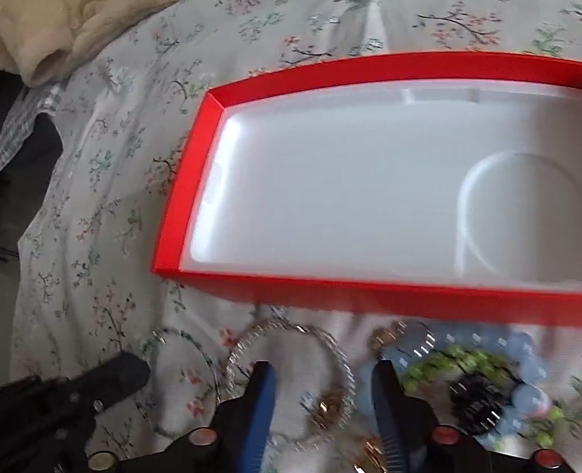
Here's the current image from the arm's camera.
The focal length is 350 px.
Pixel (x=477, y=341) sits 129 millimeters from the camera.
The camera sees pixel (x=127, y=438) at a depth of 196 millimeters.
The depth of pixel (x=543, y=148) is 109 millimeters.
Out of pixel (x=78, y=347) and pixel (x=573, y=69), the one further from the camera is pixel (x=78, y=347).
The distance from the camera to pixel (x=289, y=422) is 155 millimeters.
